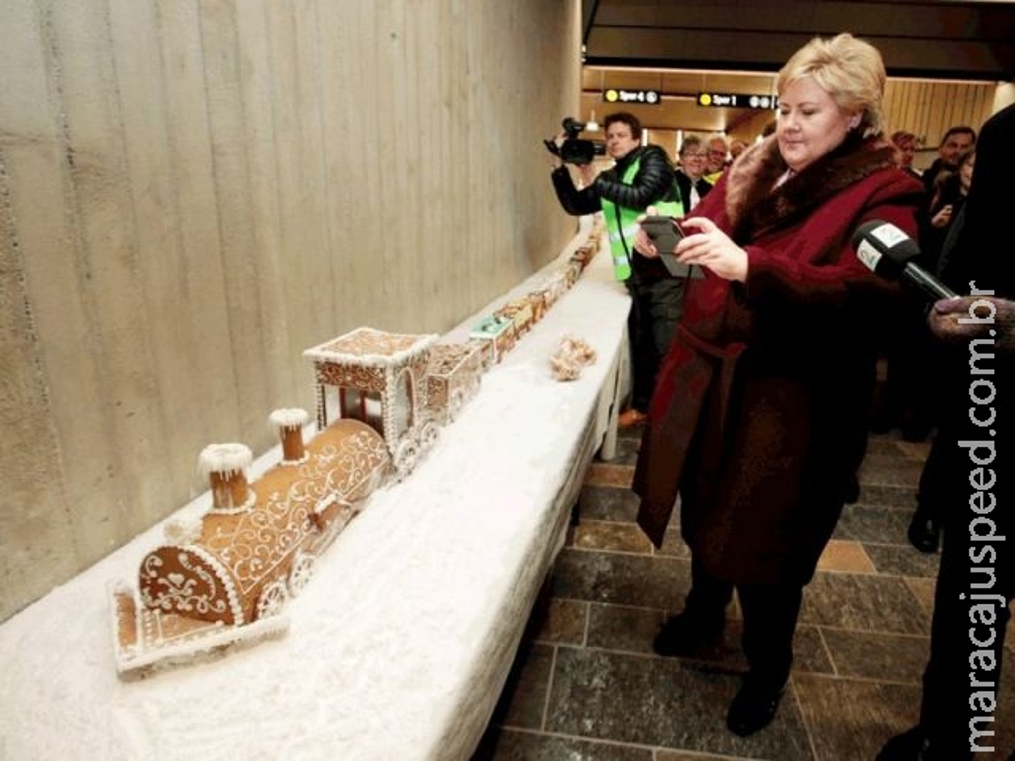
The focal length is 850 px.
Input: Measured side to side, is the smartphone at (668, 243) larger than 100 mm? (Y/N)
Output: N.
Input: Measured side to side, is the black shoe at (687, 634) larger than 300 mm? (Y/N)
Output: N.
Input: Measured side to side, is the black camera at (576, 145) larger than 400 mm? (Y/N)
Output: N.
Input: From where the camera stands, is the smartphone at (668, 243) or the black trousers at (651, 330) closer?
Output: The smartphone is closer.
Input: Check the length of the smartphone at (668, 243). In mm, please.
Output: It comes to about 150 mm.
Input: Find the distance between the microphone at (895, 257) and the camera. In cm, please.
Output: The camera is 132.1 cm from the microphone at (895, 257).
